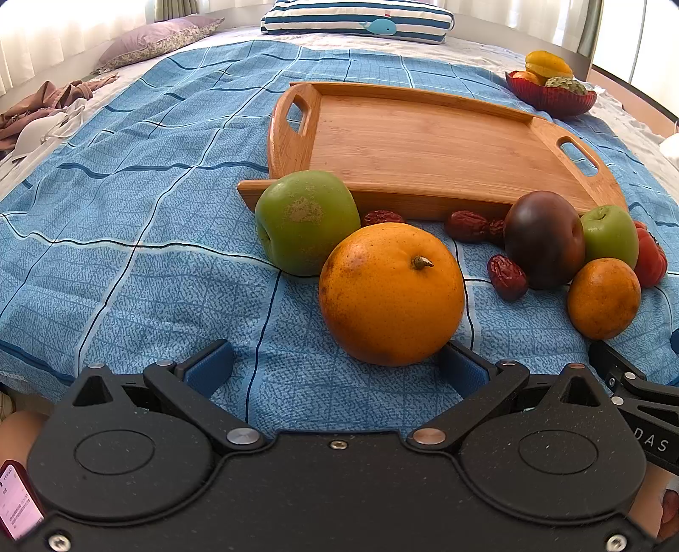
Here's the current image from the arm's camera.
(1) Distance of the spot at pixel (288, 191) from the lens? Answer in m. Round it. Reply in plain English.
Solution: It's about 0.16 metres away.
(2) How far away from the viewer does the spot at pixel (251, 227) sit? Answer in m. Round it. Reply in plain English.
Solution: 0.20 metres.
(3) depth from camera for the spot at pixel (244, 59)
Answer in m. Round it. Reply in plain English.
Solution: Somewhere near 0.50 metres.
